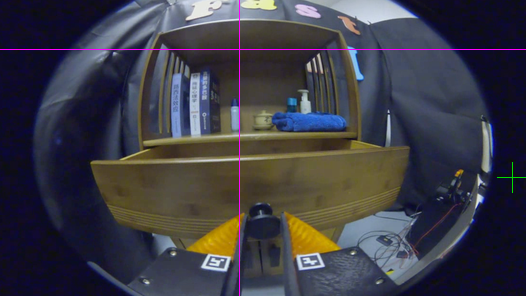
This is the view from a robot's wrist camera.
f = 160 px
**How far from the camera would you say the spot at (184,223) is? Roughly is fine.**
The range from the camera to the spot at (184,223) is 0.16 metres.

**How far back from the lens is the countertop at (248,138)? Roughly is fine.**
Measured from the camera, the countertop at (248,138) is 0.32 metres away.

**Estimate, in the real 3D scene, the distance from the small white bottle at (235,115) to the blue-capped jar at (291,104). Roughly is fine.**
The distance separating the small white bottle at (235,115) and the blue-capped jar at (291,104) is roughly 0.22 metres.

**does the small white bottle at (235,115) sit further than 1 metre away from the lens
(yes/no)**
No.

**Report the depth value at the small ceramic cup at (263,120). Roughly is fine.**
Seen from the camera, the small ceramic cup at (263,120) lies at a depth of 0.54 metres.

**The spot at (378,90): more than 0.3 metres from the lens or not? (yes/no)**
Yes.

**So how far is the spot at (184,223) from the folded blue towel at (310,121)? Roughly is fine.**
Measured point to point, the spot at (184,223) and the folded blue towel at (310,121) are 0.35 metres apart.

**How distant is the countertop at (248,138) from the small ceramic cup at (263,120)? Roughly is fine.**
Between the small ceramic cup at (263,120) and the countertop at (248,138), the distance is 0.24 metres.

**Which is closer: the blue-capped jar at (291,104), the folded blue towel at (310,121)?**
Comparing how far the blue-capped jar at (291,104) and the folded blue towel at (310,121) are from the camera, the nearer is the folded blue towel.

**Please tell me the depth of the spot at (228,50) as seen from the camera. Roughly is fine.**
Relative to the camera, the spot at (228,50) sits at a depth of 0.47 metres.

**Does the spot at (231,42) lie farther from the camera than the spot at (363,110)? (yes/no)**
No.

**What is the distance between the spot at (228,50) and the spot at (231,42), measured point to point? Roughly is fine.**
The vector from the spot at (228,50) to the spot at (231,42) has a length of 0.07 metres.

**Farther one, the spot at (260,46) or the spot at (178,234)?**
Of the spot at (260,46) and the spot at (178,234), the one farther from the camera is the spot at (260,46).

